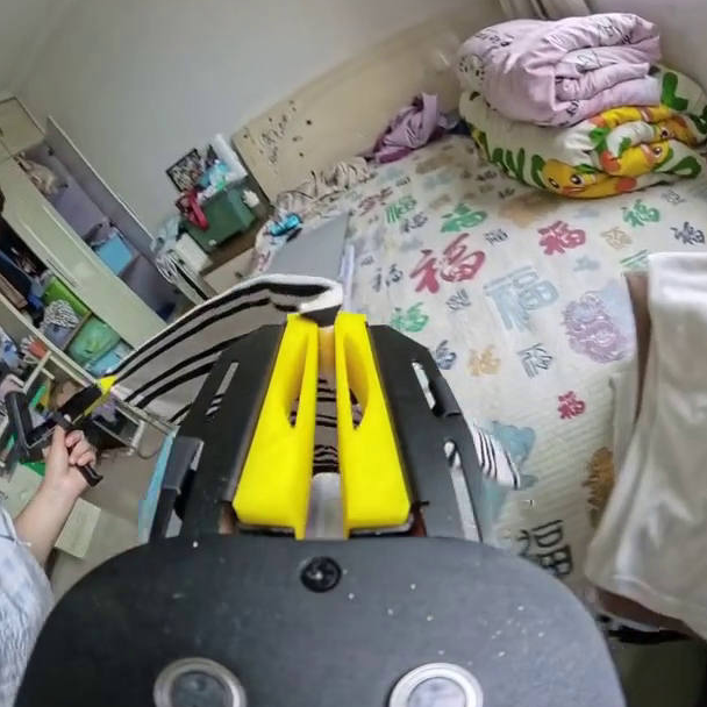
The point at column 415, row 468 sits 0.2 feet from the camera.
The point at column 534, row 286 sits 2.3 feet from the camera.
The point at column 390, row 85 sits 5.3 feet from the camera.
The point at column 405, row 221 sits 4.0 feet from the camera.
